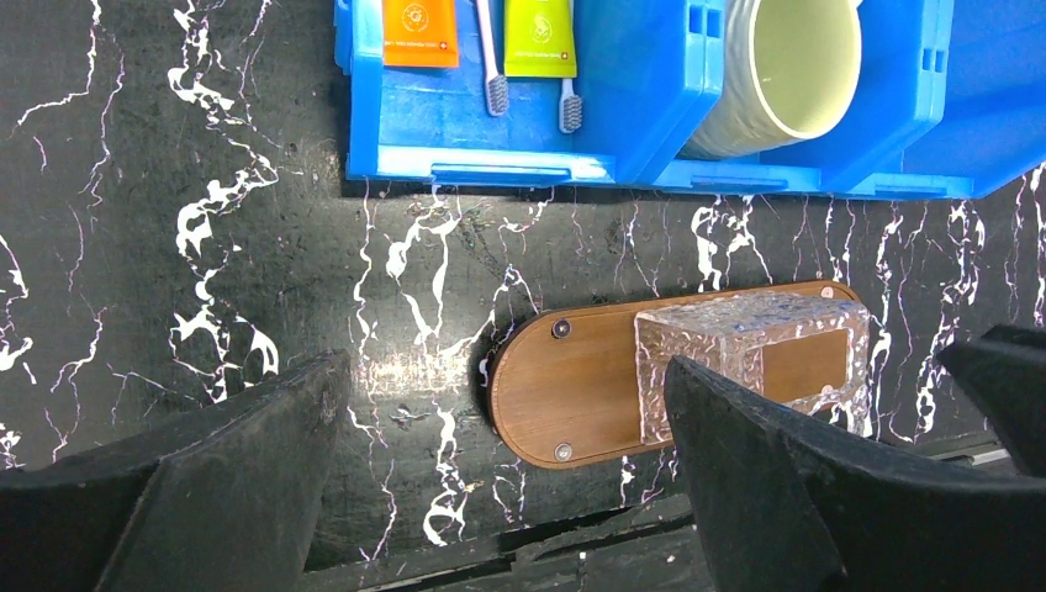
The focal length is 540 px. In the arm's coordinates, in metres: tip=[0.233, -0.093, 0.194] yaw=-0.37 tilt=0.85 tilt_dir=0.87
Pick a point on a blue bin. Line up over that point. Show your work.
Blue bin: at (663, 93)
Going straight down, the gripper lands at: (403, 305)
Gap right in the picture ≈ 0.106 m
Gap up in the picture ≈ 0.105 m
Picture right, in the arm's axes = (cos(yaw), sin(yaw)) = (cos(-0.37), sin(-0.37)) = (0.932, -0.362)
Picture up, in the arm's axes = (-sin(yaw), cos(yaw)) = (0.362, 0.932)
Move = gap right × picture right + gap up × picture up = 0.106 × (0.932, -0.362) + 0.105 × (0.362, 0.932) = (0.137, 0.059) m
New position = tip + move = (0.233, -0.093) + (0.137, 0.059) = (0.370, -0.034) m
Length of the move = √(0.137² + 0.059²) = 0.149 m
Lined up before the move (within 0.02 m)? 0.149 ≥ 0.02, so no
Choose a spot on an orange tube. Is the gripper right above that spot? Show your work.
Orange tube: at (423, 42)
Going straight down, the gripper lands at: (403, 305)
Gap right in the picture ≈ 0.010 m
Gap up in the picture ≈ 0.144 m
Picture right, in the arm's axes = (cos(yaw), sin(yaw)) = (cos(-0.37), sin(-0.37)) = (0.932, -0.362)
Picture up, in the arm's axes = (-sin(yaw), cos(yaw)) = (0.362, 0.932)
Move = gap right × picture right + gap up × picture up = 0.010 × (0.932, -0.362) + 0.144 × (0.362, 0.932) = (0.061, 0.131) m
New position = tip + move = (0.233, -0.093) + (0.061, 0.131) = (0.294, 0.038) m
Length of the move = √(0.061² + 0.131²) = 0.145 m
Lined up (within 0.02 m)? 0.145 ≥ 0.02, so no
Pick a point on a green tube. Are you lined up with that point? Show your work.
Green tube: at (539, 27)
Going straight down, the gripper lands at: (403, 305)
Gap right in the picture ≈ 0.077 m
Gap up in the picture ≈ 0.161 m
Picture right, in the arm's axes = (cos(yaw), sin(yaw)) = (cos(-0.37), sin(-0.37)) = (0.932, -0.362)
Picture up, in the arm's axes = (-sin(yaw), cos(yaw)) = (0.362, 0.932)
Move = gap right × picture right + gap up × picture up = 0.077 × (0.932, -0.362) + 0.161 × (0.362, 0.932) = (0.130, 0.122) m
New position = tip + move = (0.233, -0.093) + (0.130, 0.122) = (0.363, 0.029) m
Length of the move = √(0.130² + 0.122²) = 0.178 m
Lined up (within 0.02 m)? 0.178 ≥ 0.02, so no
